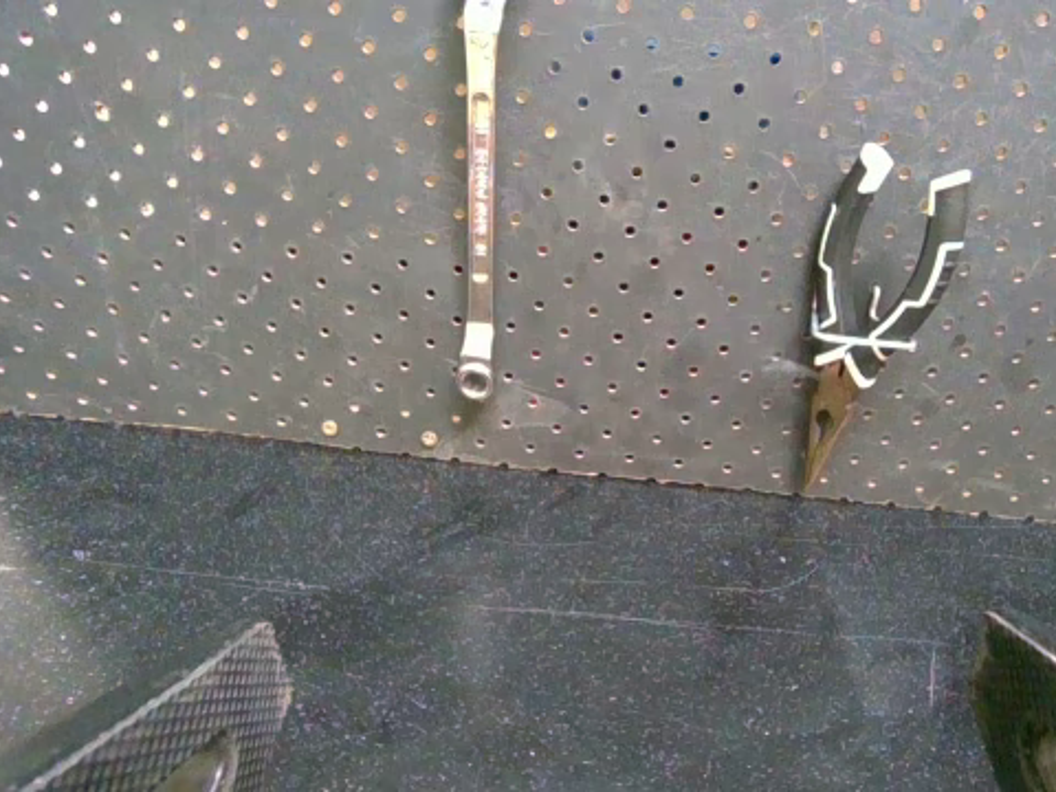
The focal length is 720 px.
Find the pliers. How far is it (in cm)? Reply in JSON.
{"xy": [856, 333], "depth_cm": 32.5}
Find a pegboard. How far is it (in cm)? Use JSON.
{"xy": [192, 166], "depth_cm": 31.8}
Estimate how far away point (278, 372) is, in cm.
36.2
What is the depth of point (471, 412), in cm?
37.0
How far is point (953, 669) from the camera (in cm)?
29.0
